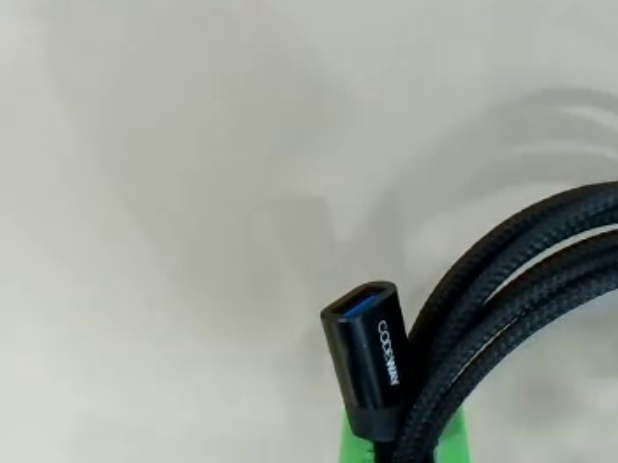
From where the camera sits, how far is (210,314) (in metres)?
0.18

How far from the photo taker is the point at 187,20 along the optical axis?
15.8 cm

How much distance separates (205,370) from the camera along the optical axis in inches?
7.51

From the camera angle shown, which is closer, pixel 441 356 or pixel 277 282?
pixel 441 356

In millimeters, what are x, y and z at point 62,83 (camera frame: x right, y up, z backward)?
(-70, 42, -169)

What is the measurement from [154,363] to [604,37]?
0.522 feet

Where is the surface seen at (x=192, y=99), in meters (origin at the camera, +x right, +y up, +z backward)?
(-0.031, 0.035, -0.165)

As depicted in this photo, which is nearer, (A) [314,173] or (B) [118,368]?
(A) [314,173]

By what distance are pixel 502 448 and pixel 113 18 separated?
0.17 meters

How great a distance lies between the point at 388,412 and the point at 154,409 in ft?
0.33

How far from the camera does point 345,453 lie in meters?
0.12

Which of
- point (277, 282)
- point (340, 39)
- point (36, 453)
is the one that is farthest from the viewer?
point (36, 453)

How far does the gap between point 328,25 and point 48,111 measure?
0.08 metres

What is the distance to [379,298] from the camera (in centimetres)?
12.1

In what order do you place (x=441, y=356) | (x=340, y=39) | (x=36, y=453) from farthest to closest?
(x=36, y=453) → (x=340, y=39) → (x=441, y=356)

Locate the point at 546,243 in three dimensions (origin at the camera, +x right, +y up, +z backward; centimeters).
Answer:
(4.8, -0.2, -12.3)

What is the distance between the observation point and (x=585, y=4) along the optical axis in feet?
0.46

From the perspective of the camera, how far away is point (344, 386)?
126 mm

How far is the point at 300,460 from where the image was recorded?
0.644ft

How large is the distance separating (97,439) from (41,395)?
0.082 ft

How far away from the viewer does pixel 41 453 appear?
215 mm

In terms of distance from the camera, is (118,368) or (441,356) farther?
(118,368)

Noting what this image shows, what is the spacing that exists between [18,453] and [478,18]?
21.6 cm
